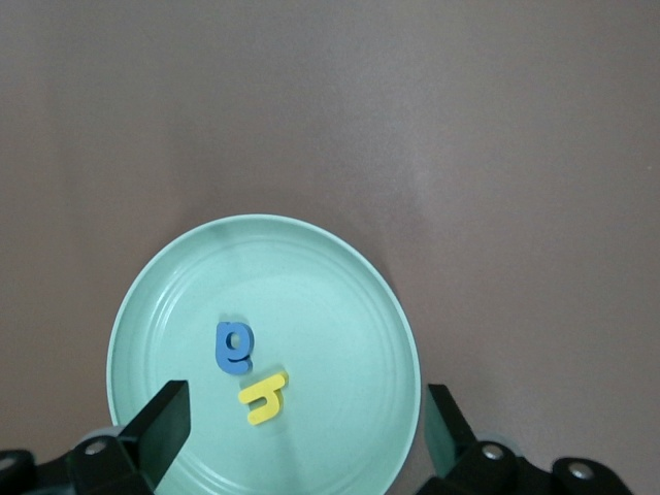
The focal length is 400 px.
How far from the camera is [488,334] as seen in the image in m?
0.246

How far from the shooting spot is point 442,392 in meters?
0.140

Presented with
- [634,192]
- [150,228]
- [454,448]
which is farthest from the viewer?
[150,228]

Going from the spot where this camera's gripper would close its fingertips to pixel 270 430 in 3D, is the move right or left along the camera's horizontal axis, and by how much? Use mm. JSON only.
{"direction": "left", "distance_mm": 30}

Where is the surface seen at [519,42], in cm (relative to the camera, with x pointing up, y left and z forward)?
(13.3, -11.8, 25.1)

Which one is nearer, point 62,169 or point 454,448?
point 454,448

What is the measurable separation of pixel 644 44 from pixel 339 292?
0.237 meters

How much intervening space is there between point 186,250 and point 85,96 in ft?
0.513

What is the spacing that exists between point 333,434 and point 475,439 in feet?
0.506

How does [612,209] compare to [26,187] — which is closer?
[612,209]

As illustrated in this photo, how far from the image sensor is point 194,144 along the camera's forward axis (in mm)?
286

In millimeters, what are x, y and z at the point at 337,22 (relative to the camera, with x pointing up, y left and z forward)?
(158, -3, 272)

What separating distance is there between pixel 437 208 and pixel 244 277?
134mm

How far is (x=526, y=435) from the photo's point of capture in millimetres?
239

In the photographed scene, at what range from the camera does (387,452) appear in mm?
234

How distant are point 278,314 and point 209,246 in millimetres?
64

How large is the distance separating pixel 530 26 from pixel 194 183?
24.5cm

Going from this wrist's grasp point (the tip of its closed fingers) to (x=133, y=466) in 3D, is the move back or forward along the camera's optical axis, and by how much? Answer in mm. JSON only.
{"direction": "back", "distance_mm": 65}

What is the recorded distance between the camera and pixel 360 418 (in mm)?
249

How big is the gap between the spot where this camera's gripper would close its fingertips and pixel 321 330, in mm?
94

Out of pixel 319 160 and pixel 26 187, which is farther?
pixel 26 187

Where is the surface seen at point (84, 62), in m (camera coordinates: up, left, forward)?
(0.146, 0.192, 0.305)

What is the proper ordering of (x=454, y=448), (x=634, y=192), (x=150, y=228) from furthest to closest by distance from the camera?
1. (x=150, y=228)
2. (x=634, y=192)
3. (x=454, y=448)

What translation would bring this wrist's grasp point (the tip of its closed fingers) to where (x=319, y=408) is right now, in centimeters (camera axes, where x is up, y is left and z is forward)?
(-3.8, -0.1, 9.1)

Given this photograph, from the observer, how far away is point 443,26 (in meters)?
0.260

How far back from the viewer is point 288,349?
0.857 feet

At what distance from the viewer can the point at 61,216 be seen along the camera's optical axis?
0.302 meters
